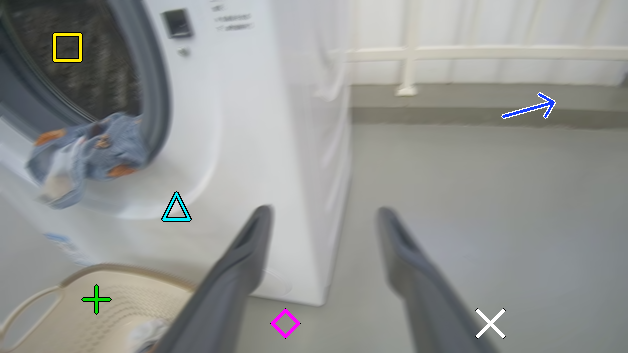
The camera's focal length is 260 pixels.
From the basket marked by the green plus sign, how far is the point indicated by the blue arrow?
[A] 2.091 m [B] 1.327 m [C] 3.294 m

B

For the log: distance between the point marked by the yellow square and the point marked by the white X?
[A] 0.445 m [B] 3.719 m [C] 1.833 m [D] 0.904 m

D

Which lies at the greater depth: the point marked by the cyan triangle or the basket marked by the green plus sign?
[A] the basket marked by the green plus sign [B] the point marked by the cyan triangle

A

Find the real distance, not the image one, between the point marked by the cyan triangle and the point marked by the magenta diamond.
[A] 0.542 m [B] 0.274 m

B

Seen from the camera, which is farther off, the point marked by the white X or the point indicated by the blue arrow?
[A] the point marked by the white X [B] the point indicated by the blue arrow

B

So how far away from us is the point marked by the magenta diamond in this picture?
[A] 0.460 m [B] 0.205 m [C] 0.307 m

A

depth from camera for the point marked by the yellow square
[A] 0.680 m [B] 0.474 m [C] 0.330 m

B

